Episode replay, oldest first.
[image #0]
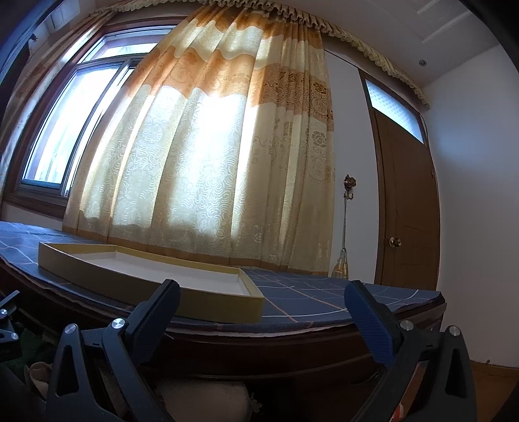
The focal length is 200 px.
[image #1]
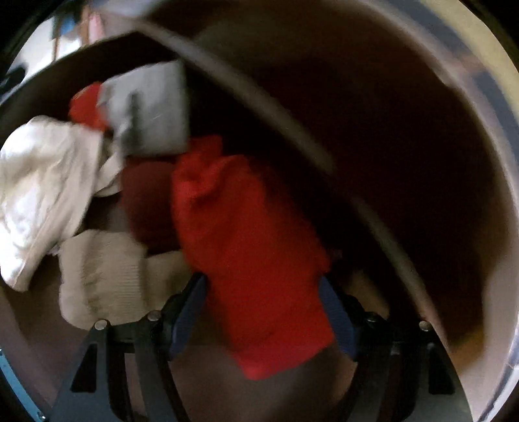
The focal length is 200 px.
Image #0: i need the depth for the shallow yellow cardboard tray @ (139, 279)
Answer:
16.1 cm
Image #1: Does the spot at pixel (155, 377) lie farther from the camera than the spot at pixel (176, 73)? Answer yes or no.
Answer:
no
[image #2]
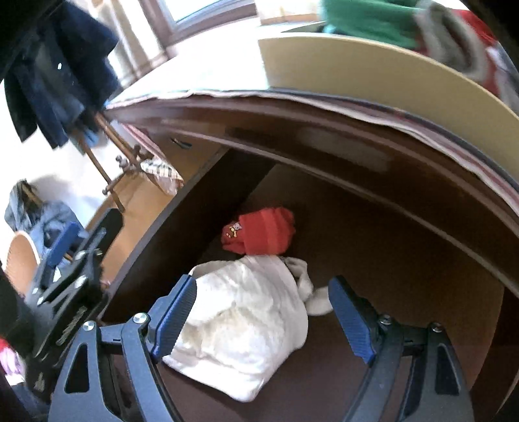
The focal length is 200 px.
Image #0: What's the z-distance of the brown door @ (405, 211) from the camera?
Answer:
103.9 cm
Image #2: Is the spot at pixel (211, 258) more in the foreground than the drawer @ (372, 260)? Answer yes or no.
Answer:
no
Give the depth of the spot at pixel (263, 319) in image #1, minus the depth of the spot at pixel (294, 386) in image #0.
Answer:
-7.5 cm
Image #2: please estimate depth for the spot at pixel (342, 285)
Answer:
9.4 cm
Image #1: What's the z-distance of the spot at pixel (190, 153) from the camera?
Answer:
9.7 cm
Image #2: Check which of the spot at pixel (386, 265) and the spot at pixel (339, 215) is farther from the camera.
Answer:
the spot at pixel (339, 215)
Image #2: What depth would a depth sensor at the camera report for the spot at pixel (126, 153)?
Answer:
93.1 cm
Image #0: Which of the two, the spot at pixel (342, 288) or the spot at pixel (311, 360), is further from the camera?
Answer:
the spot at pixel (342, 288)
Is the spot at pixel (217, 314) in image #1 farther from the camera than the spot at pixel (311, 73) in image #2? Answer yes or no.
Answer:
yes
